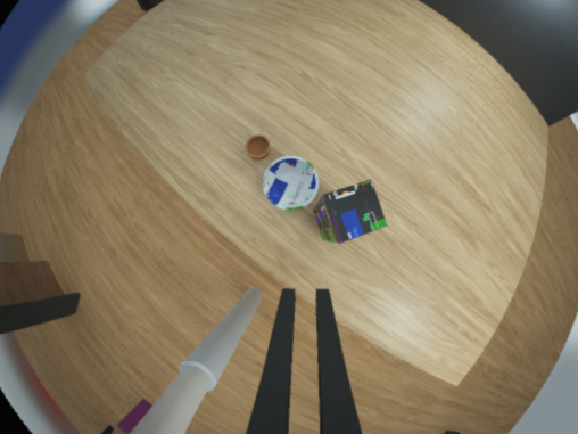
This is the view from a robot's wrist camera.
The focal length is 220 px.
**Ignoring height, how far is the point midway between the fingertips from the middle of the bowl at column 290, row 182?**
130 millimeters.

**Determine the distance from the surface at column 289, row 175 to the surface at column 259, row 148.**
83 millimeters.

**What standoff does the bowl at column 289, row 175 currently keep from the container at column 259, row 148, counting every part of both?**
25 millimeters.

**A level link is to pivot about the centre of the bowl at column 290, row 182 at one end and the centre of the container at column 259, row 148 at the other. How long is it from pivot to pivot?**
100 millimeters.

